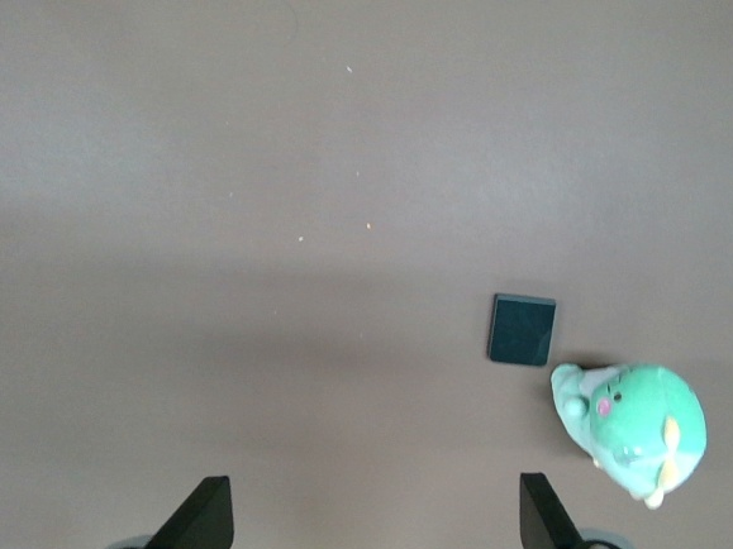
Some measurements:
Is the plush dinosaur more than 71mm in width?
Options: No | Yes
Answer:
Yes
Looking at this photo, what's the depth of the plush dinosaur?
Options: 972mm | 2126mm | 445mm
Answer:
445mm
